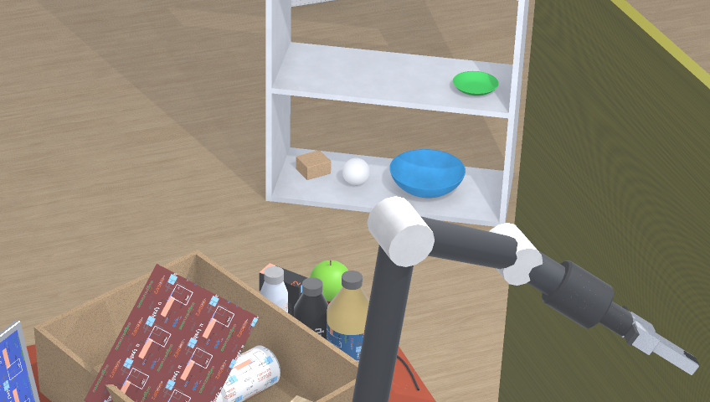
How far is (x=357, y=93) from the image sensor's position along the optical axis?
4079mm

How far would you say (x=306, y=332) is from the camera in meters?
2.55

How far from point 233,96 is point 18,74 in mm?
591

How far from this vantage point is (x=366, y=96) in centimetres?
406.7

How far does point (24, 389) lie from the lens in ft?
7.91

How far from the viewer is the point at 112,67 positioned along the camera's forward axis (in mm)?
4792

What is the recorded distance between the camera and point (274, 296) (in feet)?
8.71

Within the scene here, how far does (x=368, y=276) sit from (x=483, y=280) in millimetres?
262

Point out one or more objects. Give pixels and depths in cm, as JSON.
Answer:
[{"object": "jar", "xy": [250, 375], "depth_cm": 256.7}]

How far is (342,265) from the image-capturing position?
2.80 meters

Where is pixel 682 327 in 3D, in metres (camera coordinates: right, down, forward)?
(0.462, 0.178, 2.481)

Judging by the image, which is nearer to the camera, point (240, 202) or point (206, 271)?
point (206, 271)

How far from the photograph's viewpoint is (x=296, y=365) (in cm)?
260.5

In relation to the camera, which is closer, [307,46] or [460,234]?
[460,234]

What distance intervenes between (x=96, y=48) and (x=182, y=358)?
2548 millimetres

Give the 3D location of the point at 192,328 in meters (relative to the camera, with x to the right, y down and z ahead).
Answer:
(-0.228, 0.179, 2.463)

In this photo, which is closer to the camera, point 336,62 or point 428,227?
point 428,227

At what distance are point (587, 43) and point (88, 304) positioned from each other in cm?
82.9
